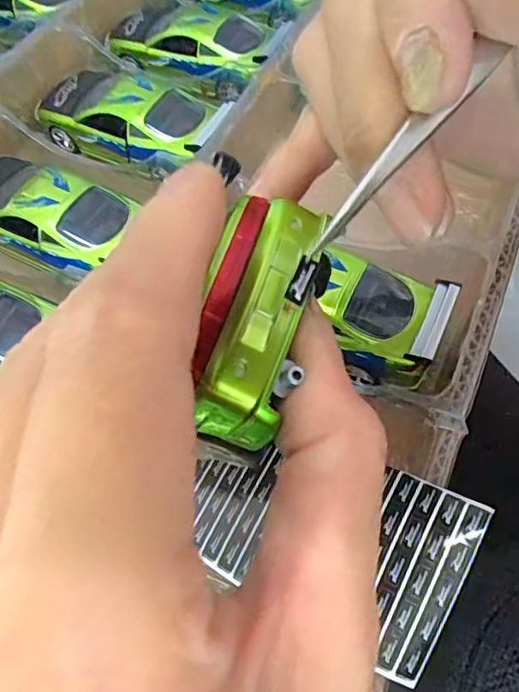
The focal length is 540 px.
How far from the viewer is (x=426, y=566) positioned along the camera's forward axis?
6.14 inches

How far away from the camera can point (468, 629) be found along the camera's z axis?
387 mm

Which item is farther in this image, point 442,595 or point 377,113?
point 442,595

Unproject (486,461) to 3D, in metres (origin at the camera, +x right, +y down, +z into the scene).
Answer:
(0.197, 0.100, 0.470)

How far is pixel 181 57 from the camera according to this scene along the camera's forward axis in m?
0.348

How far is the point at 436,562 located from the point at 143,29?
1.207 feet

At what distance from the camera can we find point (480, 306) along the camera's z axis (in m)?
0.221

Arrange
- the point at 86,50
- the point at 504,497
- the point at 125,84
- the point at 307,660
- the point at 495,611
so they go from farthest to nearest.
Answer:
1. the point at 504,497
2. the point at 495,611
3. the point at 86,50
4. the point at 125,84
5. the point at 307,660

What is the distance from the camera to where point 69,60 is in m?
0.343

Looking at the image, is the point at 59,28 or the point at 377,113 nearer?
the point at 377,113

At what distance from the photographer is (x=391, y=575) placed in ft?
0.520

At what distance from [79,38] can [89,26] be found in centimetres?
3.3

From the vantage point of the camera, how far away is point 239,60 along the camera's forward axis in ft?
1.098

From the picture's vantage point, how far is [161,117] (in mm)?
319

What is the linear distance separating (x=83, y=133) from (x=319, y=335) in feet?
0.902

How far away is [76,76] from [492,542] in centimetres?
44.9

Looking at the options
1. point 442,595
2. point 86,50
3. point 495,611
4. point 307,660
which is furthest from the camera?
point 495,611

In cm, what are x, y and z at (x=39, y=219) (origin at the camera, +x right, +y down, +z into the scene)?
(-10.8, -6.2, 26.6)

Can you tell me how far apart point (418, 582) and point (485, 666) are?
0.279 m

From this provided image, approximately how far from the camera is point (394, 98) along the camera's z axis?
101mm

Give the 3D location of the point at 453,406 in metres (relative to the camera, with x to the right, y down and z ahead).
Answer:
(0.072, 0.022, 0.200)

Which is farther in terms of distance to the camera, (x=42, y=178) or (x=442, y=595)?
(x=42, y=178)
